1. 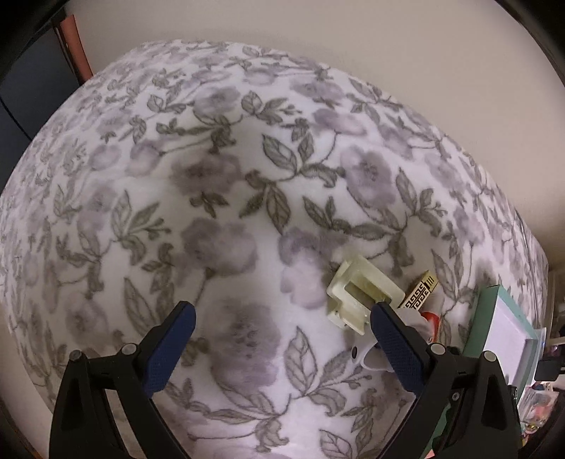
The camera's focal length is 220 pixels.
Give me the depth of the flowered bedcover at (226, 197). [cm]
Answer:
roughly 18.1 cm
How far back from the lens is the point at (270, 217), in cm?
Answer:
roughly 17.9 cm
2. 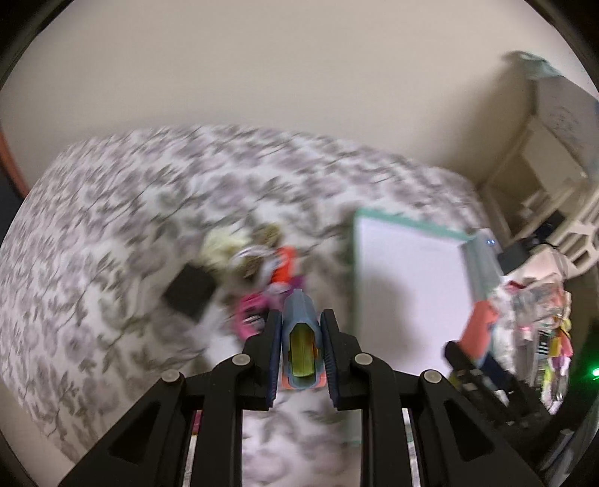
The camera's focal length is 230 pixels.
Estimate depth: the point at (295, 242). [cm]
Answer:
roughly 29.9 cm
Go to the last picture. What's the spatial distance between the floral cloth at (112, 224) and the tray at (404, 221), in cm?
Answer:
roughly 45.8 cm
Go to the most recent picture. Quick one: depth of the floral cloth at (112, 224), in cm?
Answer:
roughly 27.9 cm
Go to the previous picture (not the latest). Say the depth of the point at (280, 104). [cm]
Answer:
roughly 22.3 cm
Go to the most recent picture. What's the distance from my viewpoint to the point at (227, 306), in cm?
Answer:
roughly 24.9 cm
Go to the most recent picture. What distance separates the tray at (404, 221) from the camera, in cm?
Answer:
roughly 31.1 cm
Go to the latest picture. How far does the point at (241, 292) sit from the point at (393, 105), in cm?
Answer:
roughly 45.0 cm
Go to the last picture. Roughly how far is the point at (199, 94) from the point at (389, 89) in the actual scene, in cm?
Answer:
roughly 39.3 cm
